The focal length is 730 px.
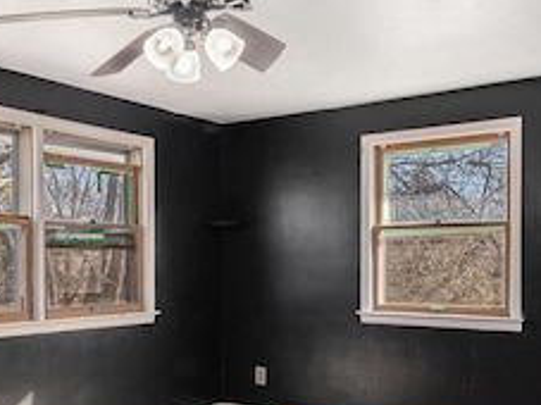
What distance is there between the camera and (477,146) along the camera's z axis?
514cm

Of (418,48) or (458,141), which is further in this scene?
(458,141)

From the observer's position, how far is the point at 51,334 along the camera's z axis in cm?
452

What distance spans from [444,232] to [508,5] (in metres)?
1.92

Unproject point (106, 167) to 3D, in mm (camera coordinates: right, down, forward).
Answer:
(-1181, -232, 5137)

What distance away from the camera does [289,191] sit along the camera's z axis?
5.83 metres

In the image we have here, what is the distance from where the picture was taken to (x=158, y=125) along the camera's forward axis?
18.2 ft

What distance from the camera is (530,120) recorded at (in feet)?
16.1

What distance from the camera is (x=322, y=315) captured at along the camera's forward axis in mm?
5579

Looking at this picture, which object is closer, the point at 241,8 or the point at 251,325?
the point at 241,8

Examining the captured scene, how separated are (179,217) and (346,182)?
1.30 meters

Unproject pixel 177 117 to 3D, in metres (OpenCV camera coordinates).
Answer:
(-0.75, -0.64, 5.76)

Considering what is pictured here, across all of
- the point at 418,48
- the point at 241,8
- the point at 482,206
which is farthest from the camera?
the point at 482,206

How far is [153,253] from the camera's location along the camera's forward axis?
538cm

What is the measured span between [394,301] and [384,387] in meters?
0.62

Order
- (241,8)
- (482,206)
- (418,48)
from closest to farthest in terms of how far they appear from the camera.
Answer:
1. (241,8)
2. (418,48)
3. (482,206)

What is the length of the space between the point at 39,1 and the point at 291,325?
3272 mm

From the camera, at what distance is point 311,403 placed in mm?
5545

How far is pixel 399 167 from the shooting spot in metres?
5.44

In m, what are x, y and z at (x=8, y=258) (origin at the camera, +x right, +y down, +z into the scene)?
(-1.63, 0.35, 4.35)

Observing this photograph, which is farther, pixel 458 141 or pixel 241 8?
pixel 458 141

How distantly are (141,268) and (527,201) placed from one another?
8.74 ft

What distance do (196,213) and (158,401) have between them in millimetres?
1533
